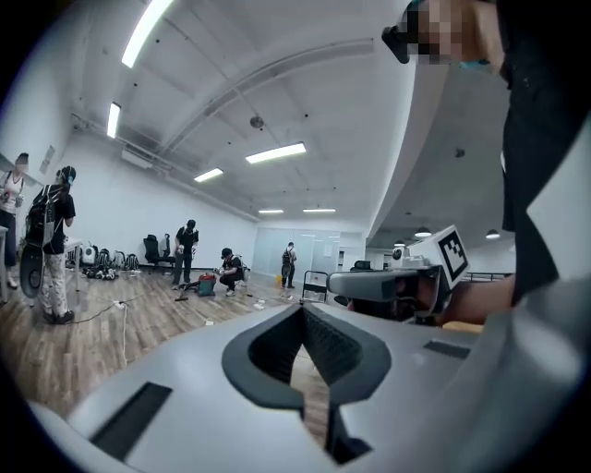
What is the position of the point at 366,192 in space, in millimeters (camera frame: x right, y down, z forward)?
(2353, -1442, 4375)

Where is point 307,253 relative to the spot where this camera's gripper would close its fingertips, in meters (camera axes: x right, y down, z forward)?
(0.439, 0.718, 5.562)

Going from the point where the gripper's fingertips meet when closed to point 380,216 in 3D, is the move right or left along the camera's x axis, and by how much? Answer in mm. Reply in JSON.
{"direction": "right", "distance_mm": 1691}

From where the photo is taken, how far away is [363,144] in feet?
8.325

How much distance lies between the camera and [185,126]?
1984 millimetres

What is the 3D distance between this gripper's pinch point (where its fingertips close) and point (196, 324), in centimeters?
219.9

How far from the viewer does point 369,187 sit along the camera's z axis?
407.0 cm

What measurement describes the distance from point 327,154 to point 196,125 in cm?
300.3

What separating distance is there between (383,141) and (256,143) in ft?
9.243

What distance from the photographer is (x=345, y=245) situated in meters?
5.357

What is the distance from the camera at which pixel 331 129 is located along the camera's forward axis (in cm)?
231.0

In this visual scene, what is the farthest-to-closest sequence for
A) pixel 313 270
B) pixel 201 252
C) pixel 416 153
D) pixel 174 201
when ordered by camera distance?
1. pixel 313 270
2. pixel 201 252
3. pixel 174 201
4. pixel 416 153

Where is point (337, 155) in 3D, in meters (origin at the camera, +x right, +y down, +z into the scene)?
(0.976, -1.916, 3.042)

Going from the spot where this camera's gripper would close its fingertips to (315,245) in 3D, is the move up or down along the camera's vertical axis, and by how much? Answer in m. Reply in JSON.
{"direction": "down", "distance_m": 0.375}

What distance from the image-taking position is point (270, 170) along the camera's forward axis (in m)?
3.884

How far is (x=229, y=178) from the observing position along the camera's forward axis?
4.377m

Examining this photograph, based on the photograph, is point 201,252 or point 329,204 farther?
point 329,204

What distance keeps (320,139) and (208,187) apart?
3876mm

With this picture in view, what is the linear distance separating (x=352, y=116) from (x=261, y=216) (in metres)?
5.530

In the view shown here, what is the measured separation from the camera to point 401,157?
1.022 m

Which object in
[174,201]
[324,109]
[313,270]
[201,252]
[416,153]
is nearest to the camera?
[416,153]

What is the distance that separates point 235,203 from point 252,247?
90.38 inches

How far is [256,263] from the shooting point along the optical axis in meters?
6.328

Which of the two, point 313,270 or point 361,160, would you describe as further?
point 313,270

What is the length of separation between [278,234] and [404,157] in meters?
5.639

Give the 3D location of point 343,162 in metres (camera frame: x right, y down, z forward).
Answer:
(1.187, -1.845, 3.210)

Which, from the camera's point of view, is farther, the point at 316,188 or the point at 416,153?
the point at 316,188
